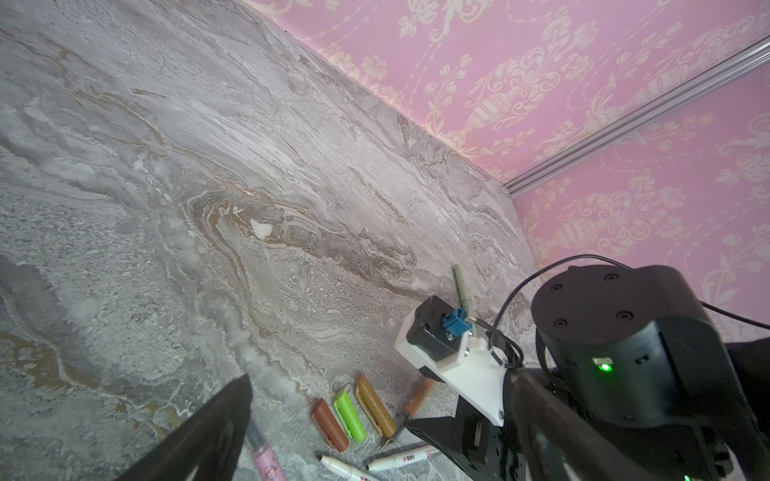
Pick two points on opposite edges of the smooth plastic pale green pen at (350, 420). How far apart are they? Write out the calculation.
Real size ~ 4.3 cm
Opposite edges: (338, 395), (360, 442)
Apparent size = sqrt((360 - 338)**2 + (442 - 395)**2) = 52 px
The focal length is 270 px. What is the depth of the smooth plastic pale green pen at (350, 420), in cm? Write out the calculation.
Distance = focal length * real size / apparent size = 270 * 4.3 / 52 = 22.3 cm
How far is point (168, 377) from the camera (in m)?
0.18
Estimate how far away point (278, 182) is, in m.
0.30
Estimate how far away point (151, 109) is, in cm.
23.7
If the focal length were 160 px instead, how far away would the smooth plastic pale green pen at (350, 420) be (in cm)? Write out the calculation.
Distance = focal length * real size / apparent size = 160 * 4.3 / 52 = 13.2 cm
